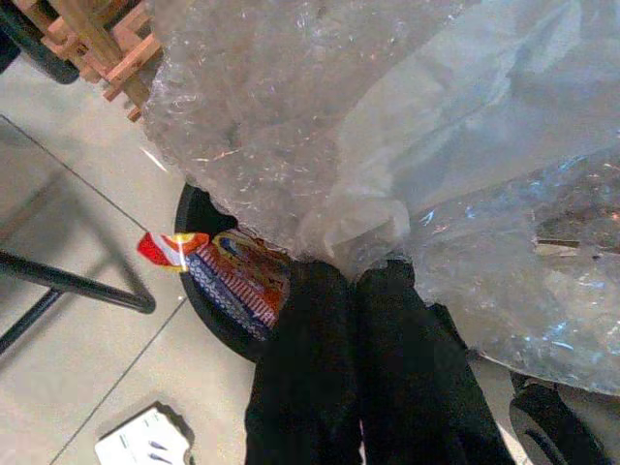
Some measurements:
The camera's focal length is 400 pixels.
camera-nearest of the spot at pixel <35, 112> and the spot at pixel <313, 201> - the spot at pixel <313, 201>
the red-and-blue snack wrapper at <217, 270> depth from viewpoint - 34.6 centimetres
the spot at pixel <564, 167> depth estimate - 9.6 centimetres
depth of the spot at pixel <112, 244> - 57.1 centimetres
